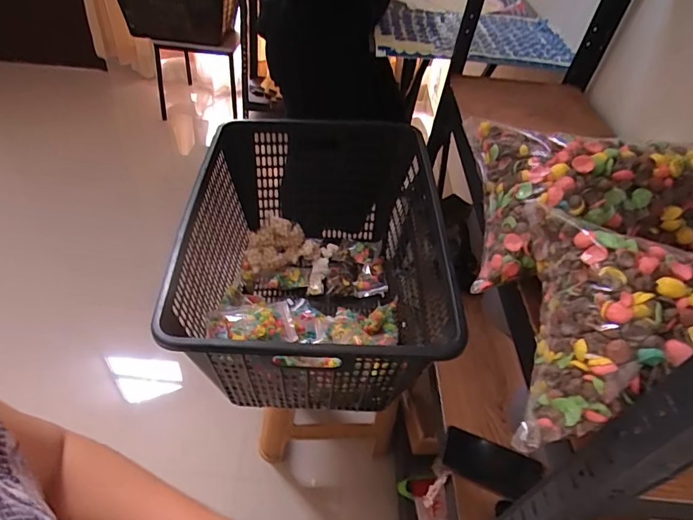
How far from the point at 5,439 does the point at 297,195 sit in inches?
36.08

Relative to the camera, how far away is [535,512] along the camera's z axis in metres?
0.508

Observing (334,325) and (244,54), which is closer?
(334,325)

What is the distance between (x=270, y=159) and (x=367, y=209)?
0.295 m

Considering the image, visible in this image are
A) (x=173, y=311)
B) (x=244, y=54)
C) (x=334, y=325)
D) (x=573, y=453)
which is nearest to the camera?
(x=573, y=453)

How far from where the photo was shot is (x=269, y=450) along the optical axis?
3.798 feet

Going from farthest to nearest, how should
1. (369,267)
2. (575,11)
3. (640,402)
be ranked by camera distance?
1. (575,11)
2. (369,267)
3. (640,402)

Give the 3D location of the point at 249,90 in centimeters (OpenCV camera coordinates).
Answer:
(-54.0, -92.9, 245.1)

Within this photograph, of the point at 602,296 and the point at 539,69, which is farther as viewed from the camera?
the point at 539,69

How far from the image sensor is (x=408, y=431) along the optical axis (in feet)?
3.782

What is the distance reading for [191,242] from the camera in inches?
29.80

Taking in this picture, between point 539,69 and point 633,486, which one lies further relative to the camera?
point 539,69

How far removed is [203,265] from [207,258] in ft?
0.082

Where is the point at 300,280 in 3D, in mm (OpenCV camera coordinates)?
(-108, 46, 1036)

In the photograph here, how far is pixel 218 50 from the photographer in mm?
2342

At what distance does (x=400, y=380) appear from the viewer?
2.379 feet

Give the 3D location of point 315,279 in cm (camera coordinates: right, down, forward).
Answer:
(-7.4, 4.5, 103.9)

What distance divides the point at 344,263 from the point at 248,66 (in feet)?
6.344

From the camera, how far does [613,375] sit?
387 millimetres

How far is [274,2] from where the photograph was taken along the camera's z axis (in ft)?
3.848

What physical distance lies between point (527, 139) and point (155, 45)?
237.0 cm

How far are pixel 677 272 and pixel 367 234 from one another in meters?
0.794

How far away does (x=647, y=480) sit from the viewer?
1.277ft
